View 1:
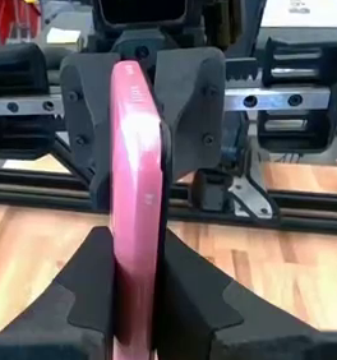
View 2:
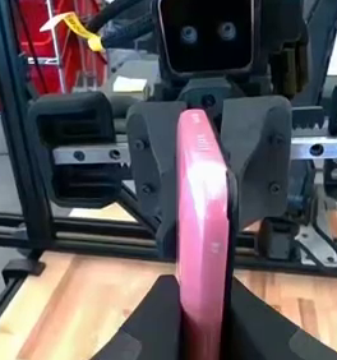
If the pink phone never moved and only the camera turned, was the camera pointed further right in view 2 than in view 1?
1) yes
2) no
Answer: 2
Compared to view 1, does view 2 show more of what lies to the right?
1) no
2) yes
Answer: 1
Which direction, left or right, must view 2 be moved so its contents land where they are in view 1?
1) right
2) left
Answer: 2
